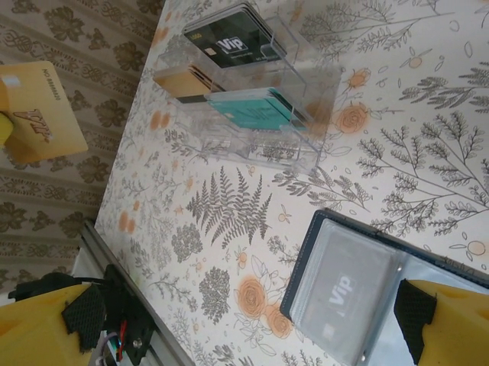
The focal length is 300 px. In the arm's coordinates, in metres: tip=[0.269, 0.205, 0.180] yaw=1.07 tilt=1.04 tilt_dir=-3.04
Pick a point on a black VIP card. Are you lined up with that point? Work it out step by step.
Black VIP card: pixel (229, 37)
Going straight down, the gripper lands at: (417, 290)
Offset right in the picture ≈ -0.074 m
Offset up in the picture ≈ 0.204 m
Picture right, in the arm's axes = (cos(yaw), sin(yaw)) = (cos(1.07), sin(1.07)) = (0.480, 0.877)
Picture up, in the arm's axes = (-sin(yaw), cos(yaw)) = (-0.877, 0.480)
Move = offset right · picture right + offset up · picture up = -0.074 · (0.480, 0.877) + 0.204 · (-0.877, 0.480) = (-0.214, 0.033) m
Goal = tip + move = (0.269, 0.205) + (-0.214, 0.033) = (0.055, 0.238) m
Distance to move = √((-0.214)² + 0.033²) = 0.217 m
Lined up (within 0.02 m)? 0.217 ≥ 0.02, so no
